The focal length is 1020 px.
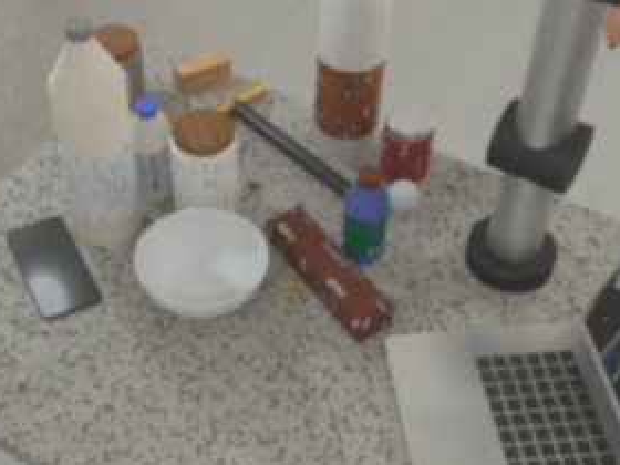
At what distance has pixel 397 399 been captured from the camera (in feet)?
3.69

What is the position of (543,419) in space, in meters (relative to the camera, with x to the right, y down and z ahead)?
(0.247, 0.199, 1.115)

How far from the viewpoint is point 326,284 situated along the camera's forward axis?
3.929 ft

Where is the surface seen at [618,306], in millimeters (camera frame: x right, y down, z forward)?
(333, 80, 1139)

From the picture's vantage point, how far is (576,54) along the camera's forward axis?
1003mm

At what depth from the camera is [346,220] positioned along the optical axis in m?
1.23

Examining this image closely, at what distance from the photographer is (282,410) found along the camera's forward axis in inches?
44.16

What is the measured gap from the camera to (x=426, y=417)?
43.75 inches

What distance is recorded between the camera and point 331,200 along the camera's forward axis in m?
1.34

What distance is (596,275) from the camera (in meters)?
1.27

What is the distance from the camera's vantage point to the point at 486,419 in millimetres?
1113
